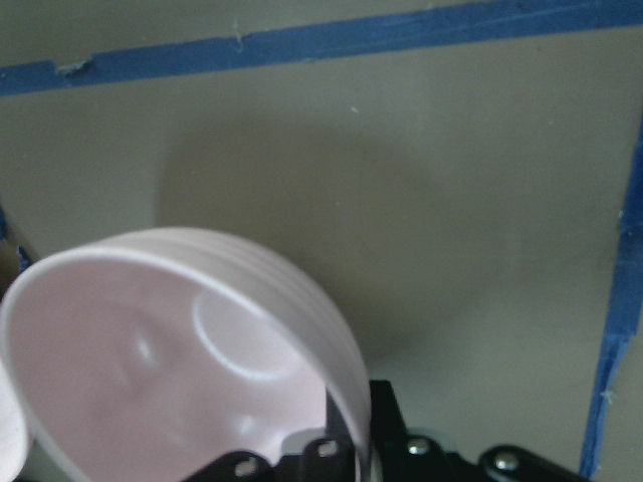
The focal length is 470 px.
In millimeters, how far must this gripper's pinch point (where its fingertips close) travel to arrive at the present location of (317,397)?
26

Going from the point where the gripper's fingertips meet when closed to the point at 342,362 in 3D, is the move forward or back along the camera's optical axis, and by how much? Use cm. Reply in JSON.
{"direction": "back", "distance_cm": 2.4}

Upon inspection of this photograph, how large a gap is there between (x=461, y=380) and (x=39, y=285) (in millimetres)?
152

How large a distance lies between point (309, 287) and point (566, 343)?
0.295 feet

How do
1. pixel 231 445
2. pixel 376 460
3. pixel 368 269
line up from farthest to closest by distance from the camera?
pixel 231 445 > pixel 368 269 > pixel 376 460

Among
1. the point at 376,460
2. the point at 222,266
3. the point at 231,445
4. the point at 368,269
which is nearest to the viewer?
the point at 376,460

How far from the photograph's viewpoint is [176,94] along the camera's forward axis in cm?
15.5

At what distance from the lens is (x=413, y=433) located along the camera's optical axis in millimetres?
118

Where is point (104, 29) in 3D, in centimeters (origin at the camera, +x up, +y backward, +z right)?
(6.9, -15.1, -7.1)

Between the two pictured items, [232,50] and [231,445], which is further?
[231,445]

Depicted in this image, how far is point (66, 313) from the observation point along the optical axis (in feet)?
0.530

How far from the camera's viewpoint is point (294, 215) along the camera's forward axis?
0.163m

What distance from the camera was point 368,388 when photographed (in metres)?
0.144

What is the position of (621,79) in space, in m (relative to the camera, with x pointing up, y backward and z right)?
(0.043, -0.123, 0.079)

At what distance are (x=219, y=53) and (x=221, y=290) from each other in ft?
0.243

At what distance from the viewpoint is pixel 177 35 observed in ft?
0.480

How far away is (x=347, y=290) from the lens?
17.1cm

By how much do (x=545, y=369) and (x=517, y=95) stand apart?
0.316 feet

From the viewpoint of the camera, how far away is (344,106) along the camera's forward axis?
14.3cm

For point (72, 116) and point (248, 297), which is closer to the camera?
point (248, 297)

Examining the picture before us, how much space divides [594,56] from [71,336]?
18.5cm

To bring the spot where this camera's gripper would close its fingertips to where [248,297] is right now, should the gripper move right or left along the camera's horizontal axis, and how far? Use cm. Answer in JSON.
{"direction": "left", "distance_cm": 3.4}

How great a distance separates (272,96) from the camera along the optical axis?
0.483 ft

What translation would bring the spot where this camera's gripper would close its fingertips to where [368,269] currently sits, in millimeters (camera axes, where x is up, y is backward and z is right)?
(48, -5, 4)

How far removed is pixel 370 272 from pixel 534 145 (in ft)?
0.219

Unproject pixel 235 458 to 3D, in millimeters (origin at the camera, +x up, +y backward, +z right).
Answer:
(-51, -110, -21)

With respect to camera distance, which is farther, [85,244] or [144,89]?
[85,244]
